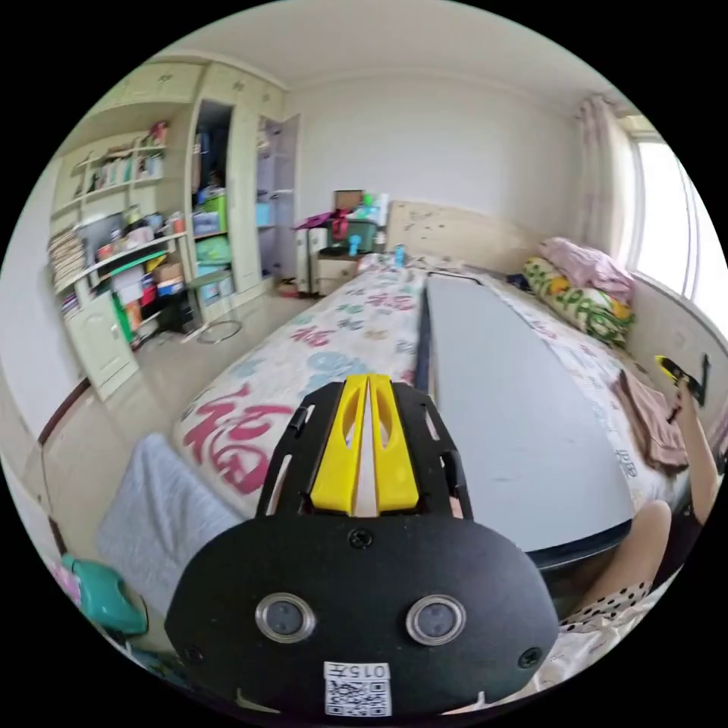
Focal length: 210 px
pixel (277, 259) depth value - 3.04 meters
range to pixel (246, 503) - 0.30 meters
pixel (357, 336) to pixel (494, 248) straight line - 2.60 meters
